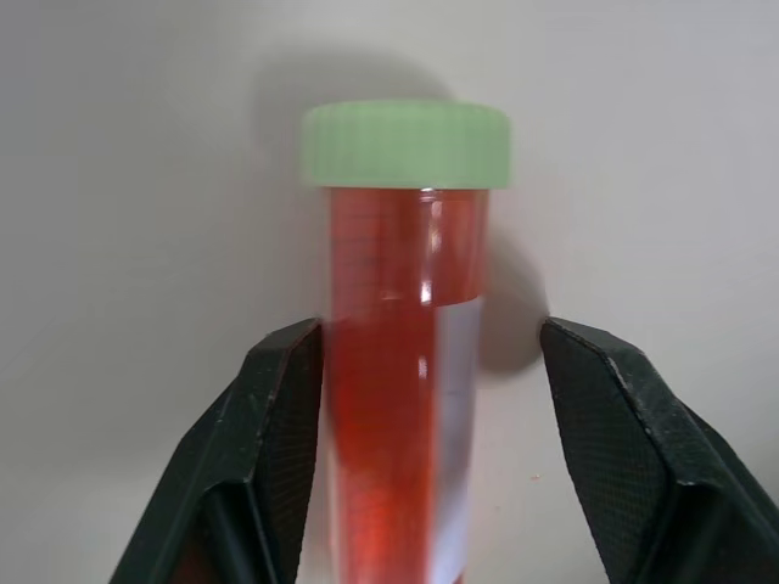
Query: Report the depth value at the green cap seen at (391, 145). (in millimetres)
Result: Around 73 mm
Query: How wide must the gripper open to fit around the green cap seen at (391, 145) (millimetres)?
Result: Around 13 mm
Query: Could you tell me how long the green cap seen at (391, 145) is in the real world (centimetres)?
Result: Around 3.6 cm
